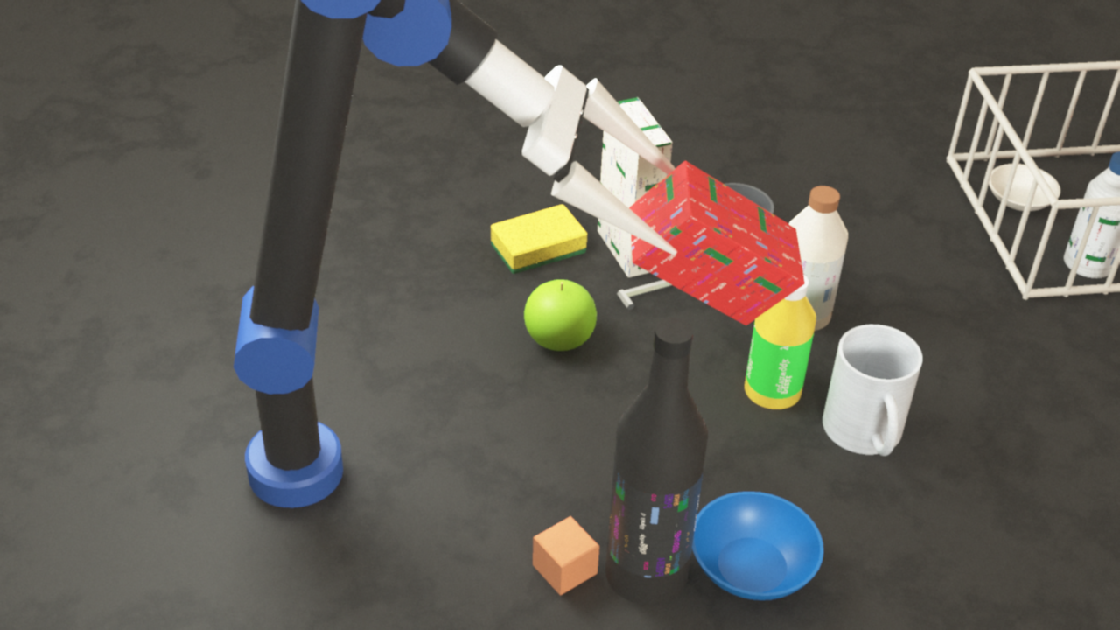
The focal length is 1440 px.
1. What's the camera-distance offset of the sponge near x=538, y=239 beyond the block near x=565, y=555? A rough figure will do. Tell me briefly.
Depth difference is 0.3 metres.
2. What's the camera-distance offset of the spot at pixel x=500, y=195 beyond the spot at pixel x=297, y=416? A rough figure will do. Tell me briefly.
Depth difference is 0.4 metres.
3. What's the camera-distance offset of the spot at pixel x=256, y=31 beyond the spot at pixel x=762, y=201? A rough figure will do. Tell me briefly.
Depth difference is 0.4 metres.
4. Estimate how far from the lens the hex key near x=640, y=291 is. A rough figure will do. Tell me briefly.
I'd say 1.6 metres.
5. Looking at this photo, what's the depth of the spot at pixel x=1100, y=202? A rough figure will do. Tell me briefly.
1.5 metres, roughly.
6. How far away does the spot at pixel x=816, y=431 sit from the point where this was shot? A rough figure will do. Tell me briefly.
About 1.5 metres.
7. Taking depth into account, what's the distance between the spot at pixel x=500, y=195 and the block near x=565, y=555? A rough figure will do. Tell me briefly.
roughly 0.6 metres
